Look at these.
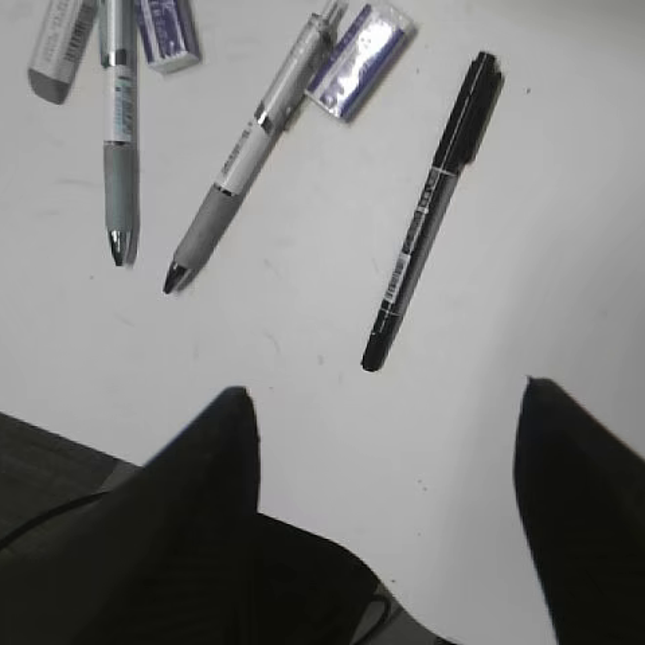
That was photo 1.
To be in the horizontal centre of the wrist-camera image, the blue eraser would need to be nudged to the right.
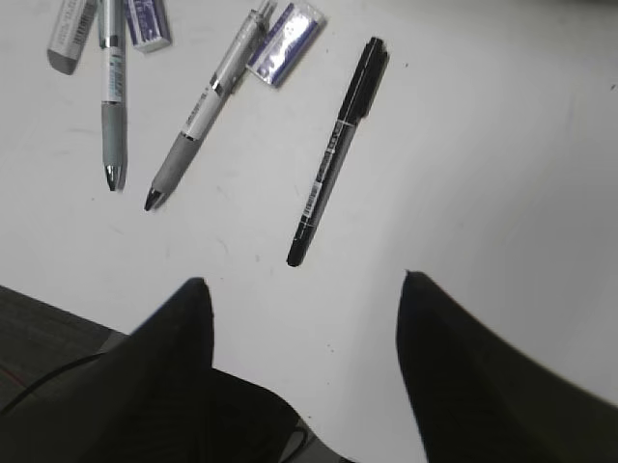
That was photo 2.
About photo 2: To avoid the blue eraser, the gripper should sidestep right.
